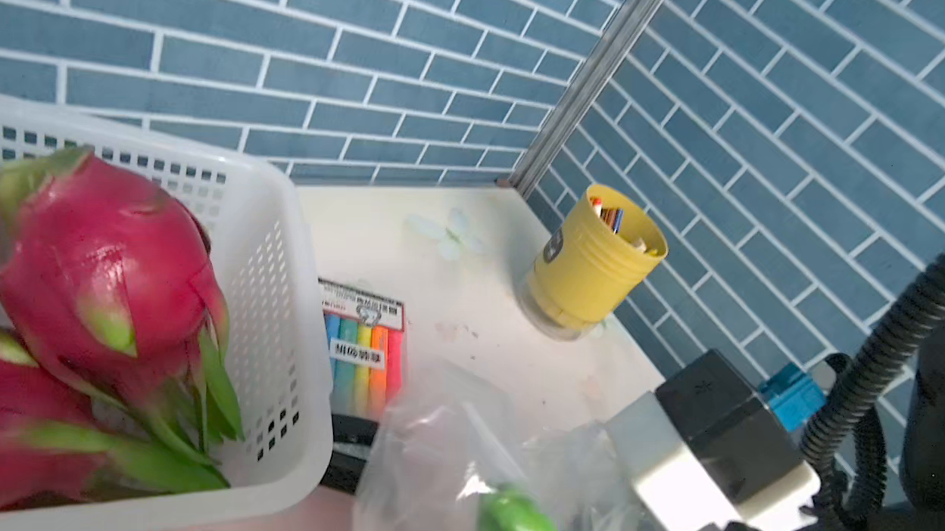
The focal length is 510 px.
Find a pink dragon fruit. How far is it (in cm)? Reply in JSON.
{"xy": [95, 249], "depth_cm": 23.1}
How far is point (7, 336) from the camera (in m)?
0.246
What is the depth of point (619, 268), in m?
0.553
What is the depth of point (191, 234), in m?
0.272
